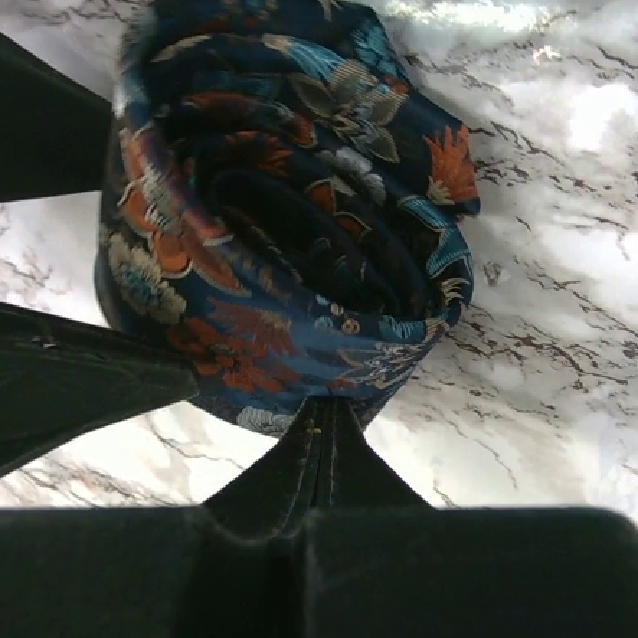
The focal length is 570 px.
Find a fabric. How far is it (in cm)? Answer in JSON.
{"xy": [291, 189], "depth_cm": 14.1}
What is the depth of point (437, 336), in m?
0.128
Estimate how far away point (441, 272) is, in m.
0.138
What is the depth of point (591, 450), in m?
0.163
